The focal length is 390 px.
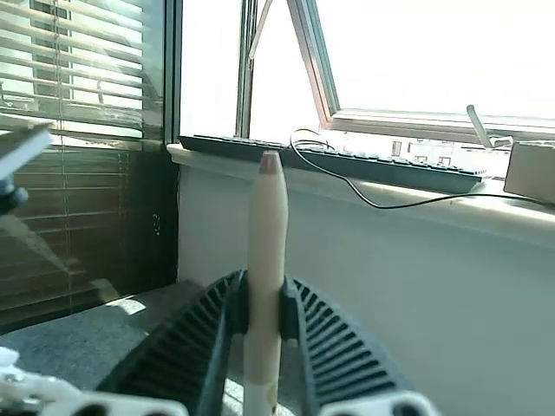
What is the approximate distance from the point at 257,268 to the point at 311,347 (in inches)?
1.24

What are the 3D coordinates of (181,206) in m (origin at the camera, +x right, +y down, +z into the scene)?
(-0.195, -0.003, 0.718)

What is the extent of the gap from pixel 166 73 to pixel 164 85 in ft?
0.066

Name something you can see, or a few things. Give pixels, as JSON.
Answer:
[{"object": "cream pen", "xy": [266, 208]}]

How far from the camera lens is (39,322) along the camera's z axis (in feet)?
1.998

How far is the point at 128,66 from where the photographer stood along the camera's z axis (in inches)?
24.61

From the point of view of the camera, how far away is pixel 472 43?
2.253 ft

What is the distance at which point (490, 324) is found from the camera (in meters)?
0.407

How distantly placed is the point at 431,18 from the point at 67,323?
80.1 cm

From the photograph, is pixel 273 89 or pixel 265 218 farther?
pixel 273 89

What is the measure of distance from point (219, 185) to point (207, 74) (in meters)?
0.227

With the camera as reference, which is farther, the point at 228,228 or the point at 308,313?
the point at 228,228

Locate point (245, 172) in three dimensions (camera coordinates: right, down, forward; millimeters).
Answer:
(-59, -51, 547)

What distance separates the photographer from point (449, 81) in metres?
0.730

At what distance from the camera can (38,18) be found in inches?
20.72

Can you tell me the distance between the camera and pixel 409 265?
452 mm

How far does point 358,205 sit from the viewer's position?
18.80 inches

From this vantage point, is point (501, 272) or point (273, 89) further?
point (273, 89)
